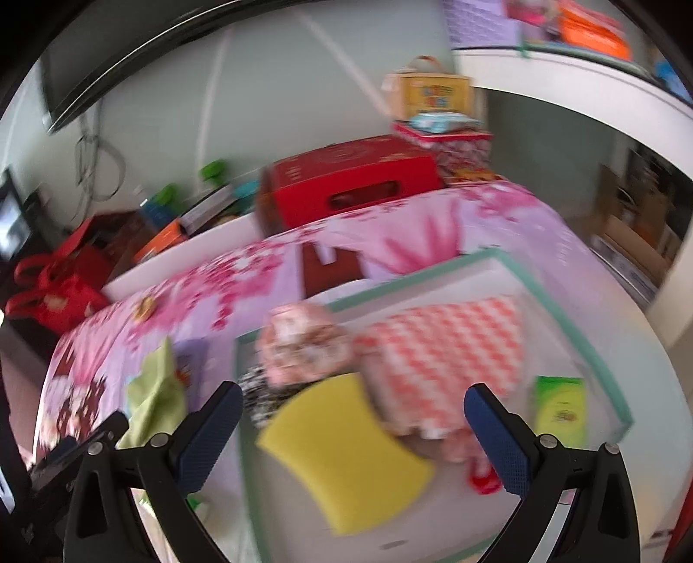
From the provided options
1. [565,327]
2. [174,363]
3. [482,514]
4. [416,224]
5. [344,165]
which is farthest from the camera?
[344,165]

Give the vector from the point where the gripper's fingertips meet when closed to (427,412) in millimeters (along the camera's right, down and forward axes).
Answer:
(46, 29, 22)

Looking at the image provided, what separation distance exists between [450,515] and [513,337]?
0.148 m

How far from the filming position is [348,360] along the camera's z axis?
0.618 ft

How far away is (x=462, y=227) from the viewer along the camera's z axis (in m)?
0.336

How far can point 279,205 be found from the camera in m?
0.463

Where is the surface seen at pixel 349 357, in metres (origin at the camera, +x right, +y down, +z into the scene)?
(-0.001, 0.037, 0.191)

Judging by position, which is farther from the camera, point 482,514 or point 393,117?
point 393,117

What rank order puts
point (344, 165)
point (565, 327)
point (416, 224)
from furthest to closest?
point (344, 165) > point (416, 224) > point (565, 327)

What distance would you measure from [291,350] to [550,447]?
166 mm

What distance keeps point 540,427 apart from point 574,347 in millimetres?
91

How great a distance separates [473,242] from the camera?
312 millimetres

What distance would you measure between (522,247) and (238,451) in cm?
38.1

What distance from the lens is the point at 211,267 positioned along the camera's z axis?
397 millimetres

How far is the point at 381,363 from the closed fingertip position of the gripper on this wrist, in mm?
77

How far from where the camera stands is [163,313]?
1.124 feet

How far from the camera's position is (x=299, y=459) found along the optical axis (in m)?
0.143

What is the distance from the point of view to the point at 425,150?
1.637 ft

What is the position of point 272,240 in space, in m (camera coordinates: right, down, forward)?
(-0.126, -0.105, 0.408)

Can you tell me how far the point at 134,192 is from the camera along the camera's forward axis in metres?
0.507

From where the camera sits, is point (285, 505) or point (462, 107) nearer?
point (285, 505)

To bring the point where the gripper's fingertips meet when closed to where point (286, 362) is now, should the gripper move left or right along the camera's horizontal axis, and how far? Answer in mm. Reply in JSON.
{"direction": "left", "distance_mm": 45}

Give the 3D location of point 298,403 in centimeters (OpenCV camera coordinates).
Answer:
(-3.3, 6.0, 15.5)

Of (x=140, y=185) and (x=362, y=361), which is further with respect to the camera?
(x=140, y=185)

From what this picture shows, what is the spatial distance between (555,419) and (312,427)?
17.0 centimetres

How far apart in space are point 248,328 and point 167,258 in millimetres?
284

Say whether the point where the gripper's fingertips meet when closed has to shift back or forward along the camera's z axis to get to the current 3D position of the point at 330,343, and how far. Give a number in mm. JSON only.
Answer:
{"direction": "forward", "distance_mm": 66}
